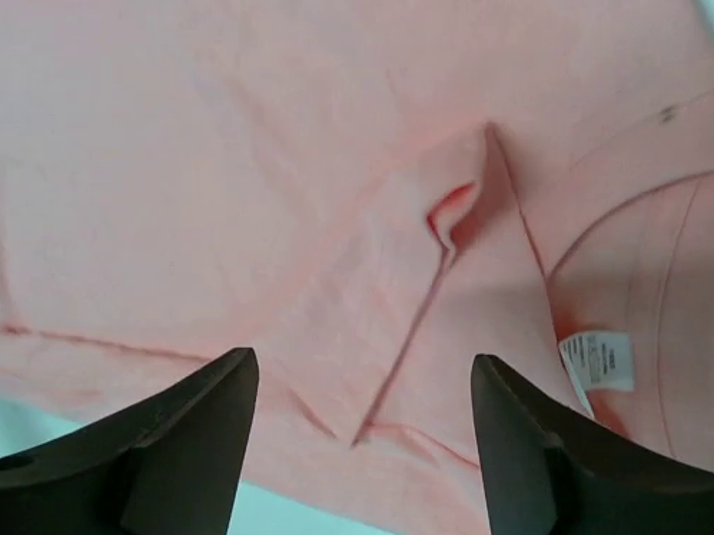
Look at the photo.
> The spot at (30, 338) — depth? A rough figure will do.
Around 20 in.
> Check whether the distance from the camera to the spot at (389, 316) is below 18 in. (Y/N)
Y.
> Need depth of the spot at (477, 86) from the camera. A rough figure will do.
Around 8 in.
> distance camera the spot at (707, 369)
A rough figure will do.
Around 7 in.
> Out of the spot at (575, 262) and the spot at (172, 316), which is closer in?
The spot at (575, 262).
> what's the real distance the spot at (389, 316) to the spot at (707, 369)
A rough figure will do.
Around 5 in.
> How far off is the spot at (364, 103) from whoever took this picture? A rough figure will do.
Around 9 in.
